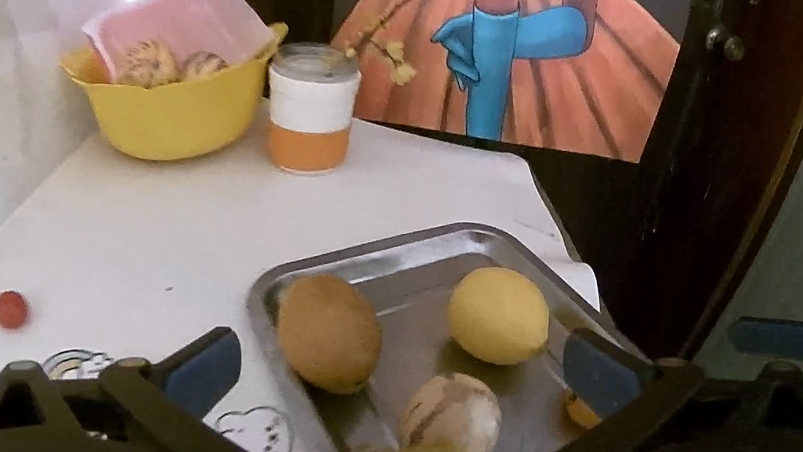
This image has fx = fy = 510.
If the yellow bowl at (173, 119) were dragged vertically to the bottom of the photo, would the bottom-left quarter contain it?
yes
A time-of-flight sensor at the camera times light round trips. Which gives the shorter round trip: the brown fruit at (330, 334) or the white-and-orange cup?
the brown fruit
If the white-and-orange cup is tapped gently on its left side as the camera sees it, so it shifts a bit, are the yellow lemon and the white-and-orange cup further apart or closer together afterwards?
closer together
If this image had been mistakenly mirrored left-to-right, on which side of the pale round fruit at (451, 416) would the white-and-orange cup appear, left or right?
right
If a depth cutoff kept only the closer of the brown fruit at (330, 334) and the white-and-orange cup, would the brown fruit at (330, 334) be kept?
yes
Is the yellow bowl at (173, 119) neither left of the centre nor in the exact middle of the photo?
no
